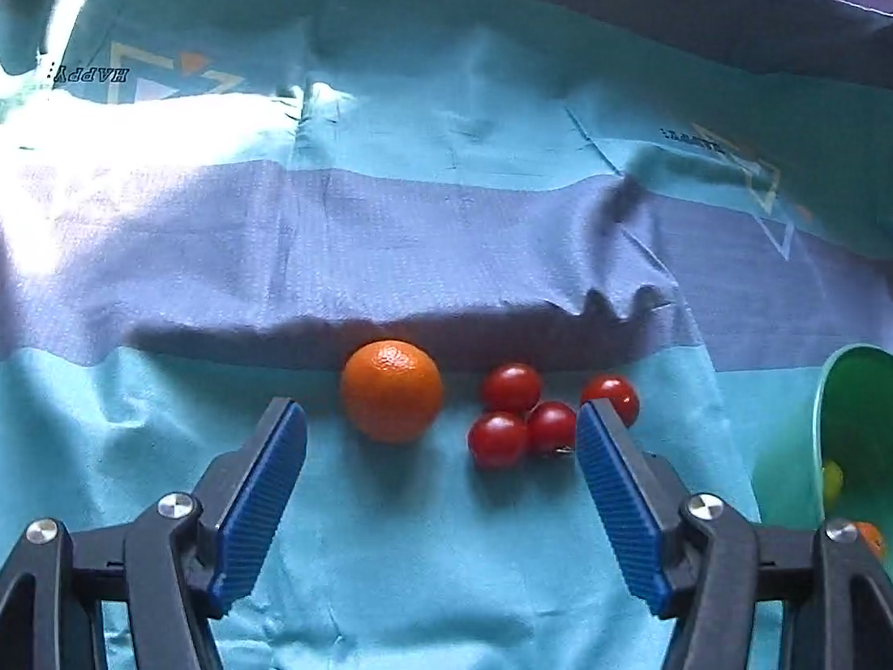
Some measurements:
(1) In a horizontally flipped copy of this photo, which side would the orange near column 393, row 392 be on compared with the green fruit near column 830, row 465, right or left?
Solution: Right
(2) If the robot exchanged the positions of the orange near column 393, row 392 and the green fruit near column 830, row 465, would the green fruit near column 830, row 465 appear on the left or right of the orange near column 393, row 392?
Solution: Left
